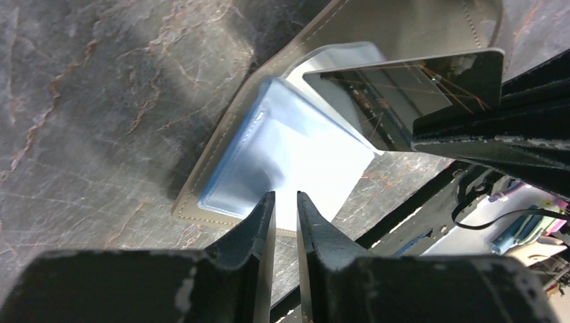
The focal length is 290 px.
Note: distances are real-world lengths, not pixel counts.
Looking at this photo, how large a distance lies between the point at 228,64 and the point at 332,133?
65 mm

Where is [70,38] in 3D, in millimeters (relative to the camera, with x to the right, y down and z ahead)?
(-69, -39, 90)

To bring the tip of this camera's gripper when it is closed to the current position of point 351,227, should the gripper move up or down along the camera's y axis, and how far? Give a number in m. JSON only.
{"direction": "down", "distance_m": 0.037}

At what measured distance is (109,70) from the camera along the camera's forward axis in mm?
100

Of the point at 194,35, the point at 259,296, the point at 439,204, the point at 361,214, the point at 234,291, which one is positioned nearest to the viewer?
the point at 234,291

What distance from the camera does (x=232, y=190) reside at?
0.142 meters

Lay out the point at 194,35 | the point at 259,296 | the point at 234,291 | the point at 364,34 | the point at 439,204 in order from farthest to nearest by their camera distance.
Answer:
the point at 439,204
the point at 364,34
the point at 194,35
the point at 259,296
the point at 234,291

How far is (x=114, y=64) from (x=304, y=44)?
74mm

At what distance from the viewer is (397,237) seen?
0.313 meters

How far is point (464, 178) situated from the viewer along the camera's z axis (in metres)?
0.308

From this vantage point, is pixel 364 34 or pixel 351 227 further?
pixel 351 227

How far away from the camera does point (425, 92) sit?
0.099 meters

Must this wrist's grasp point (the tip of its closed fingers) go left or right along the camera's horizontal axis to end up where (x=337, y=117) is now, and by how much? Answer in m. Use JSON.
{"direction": "right", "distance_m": 0.027}

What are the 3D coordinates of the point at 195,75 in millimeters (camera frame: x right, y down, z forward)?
(-38, -35, 115)

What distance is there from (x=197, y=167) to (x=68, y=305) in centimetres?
11.0

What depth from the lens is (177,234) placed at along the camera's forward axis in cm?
15.8

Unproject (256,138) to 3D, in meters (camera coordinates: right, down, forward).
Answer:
(-0.015, -0.011, 0.134)

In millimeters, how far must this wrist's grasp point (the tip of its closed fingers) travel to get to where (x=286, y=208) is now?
23

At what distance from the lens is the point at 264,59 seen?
4.95 inches

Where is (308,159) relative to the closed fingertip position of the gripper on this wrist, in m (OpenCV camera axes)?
(0.012, -0.020, 0.007)

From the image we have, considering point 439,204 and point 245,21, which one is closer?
point 245,21

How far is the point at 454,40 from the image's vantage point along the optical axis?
0.178 meters

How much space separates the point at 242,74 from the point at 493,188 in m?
0.334

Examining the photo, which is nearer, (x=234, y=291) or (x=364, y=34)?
(x=234, y=291)

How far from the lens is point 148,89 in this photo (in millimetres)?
110

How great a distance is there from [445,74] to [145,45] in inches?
3.89

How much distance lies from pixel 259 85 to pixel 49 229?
4.22 inches
